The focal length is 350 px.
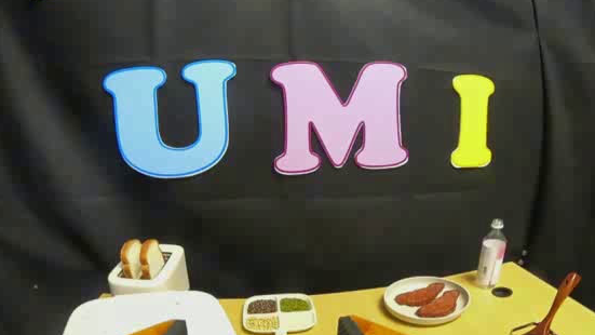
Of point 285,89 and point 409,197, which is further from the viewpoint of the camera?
point 409,197

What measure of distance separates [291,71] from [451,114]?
1.525 feet

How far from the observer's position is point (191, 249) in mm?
834

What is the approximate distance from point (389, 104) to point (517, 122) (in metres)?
0.476

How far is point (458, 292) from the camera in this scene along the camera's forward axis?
721 millimetres

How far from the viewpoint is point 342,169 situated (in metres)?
0.865

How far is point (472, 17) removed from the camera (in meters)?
0.842

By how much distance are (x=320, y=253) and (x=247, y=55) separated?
0.600m

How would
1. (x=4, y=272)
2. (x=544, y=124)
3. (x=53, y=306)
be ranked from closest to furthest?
(x=4, y=272) < (x=53, y=306) < (x=544, y=124)

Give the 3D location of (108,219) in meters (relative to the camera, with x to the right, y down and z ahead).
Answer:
(-0.483, 0.156, 0.784)

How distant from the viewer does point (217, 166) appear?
81.9 cm

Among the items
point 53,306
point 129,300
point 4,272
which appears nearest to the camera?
point 129,300

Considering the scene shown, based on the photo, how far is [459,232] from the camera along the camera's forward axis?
94.4cm

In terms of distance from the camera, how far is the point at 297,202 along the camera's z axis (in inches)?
33.83

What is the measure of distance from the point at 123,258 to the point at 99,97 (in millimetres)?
458

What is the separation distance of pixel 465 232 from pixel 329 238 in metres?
0.436

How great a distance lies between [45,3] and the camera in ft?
2.189

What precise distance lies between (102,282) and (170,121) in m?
0.548

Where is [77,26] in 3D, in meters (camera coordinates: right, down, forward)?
(-0.569, -0.430, 0.704)

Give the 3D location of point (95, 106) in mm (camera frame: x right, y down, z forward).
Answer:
(-505, -177, 750)

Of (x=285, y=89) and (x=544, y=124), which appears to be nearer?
(x=285, y=89)

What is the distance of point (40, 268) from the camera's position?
734mm
